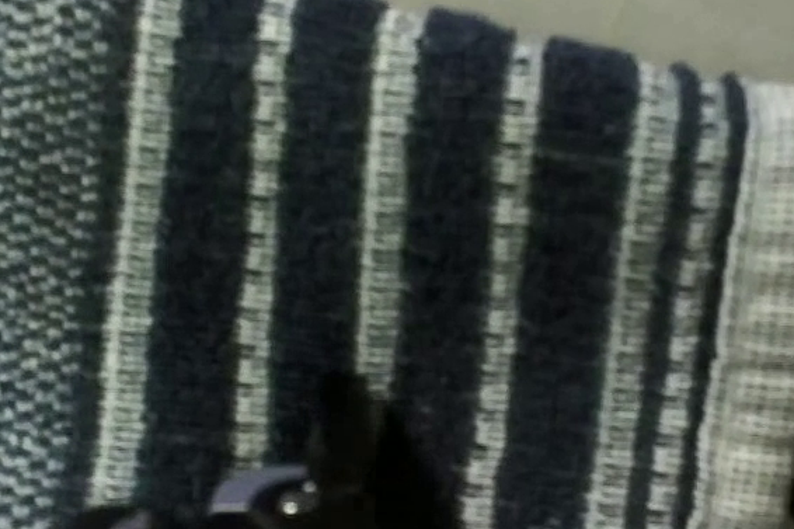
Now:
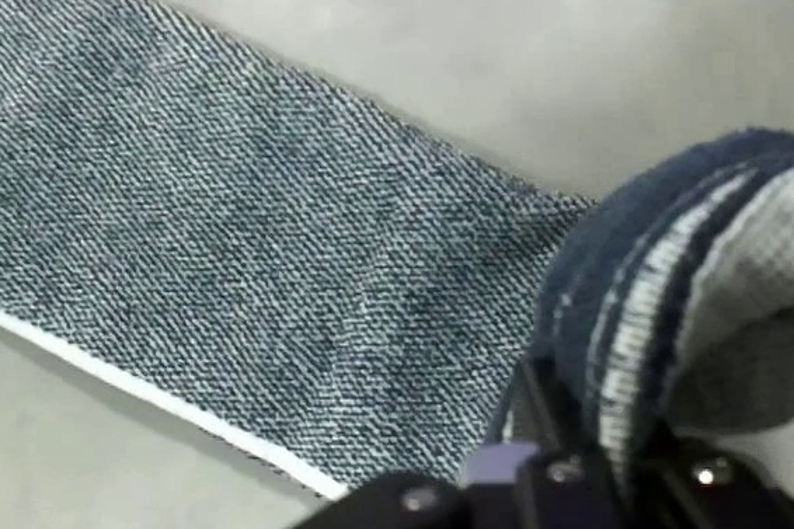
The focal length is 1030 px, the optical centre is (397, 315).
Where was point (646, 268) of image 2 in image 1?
moved
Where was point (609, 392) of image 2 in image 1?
moved
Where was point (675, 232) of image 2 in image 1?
moved
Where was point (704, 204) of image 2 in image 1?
moved
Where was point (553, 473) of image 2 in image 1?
on the gripper
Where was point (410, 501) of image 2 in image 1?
on the gripper
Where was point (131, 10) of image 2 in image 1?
out of view
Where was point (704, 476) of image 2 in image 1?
on the gripper
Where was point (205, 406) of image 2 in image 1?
out of view
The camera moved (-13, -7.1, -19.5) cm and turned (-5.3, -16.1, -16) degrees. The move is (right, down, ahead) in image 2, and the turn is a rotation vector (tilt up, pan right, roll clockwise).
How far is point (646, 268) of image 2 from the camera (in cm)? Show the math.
Same point in image 1: it moved, so can't triangulate
Depth ≈ 14.4 cm
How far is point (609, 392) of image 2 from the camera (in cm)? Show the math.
Same point in image 1: it moved, so can't triangulate
Depth ≈ 14.2 cm
